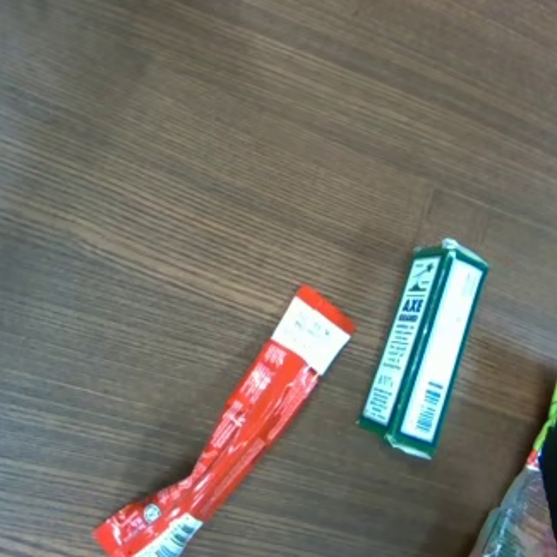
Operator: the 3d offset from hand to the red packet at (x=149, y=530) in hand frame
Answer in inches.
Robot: left by 2.0 / down by 5.5 / forward by 3.5
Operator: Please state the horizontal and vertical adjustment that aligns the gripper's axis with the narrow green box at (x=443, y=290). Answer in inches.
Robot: right by 3.2 / down by 2.4
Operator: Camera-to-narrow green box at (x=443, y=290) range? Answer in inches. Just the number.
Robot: 10.3
